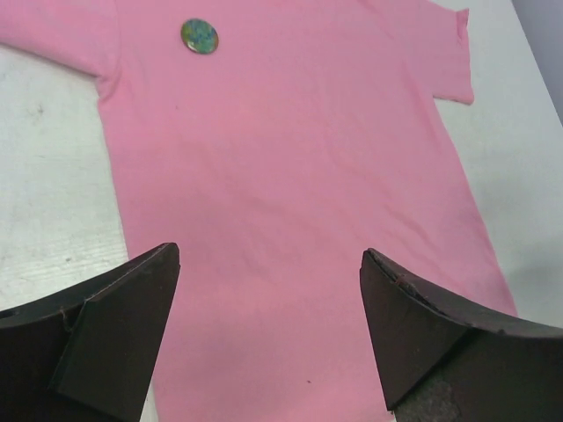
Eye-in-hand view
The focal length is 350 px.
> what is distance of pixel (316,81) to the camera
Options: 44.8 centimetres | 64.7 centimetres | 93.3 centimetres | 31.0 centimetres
44.8 centimetres
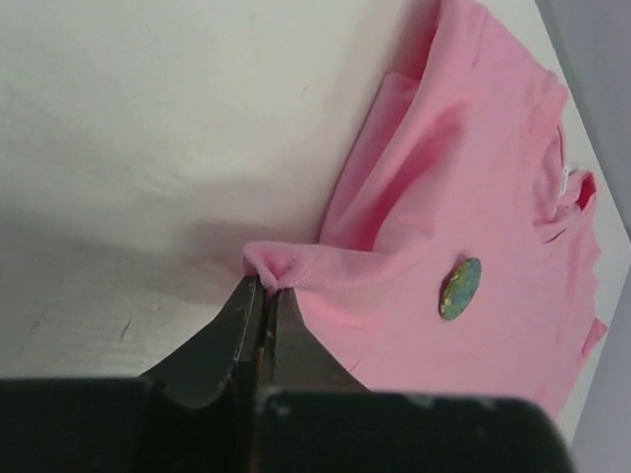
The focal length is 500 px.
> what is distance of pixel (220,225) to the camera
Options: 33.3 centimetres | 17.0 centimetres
17.0 centimetres
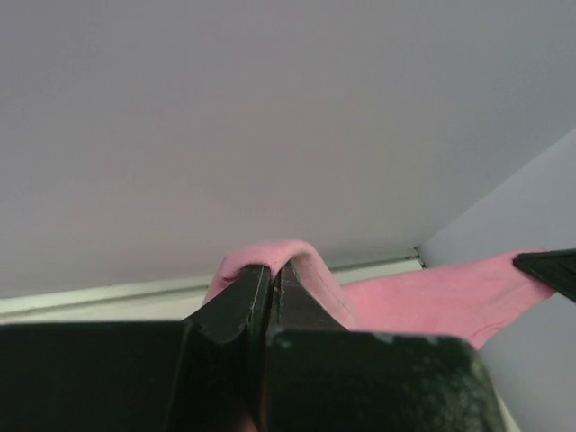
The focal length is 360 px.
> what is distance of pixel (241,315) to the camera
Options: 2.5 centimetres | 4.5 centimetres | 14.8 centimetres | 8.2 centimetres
8.2 centimetres
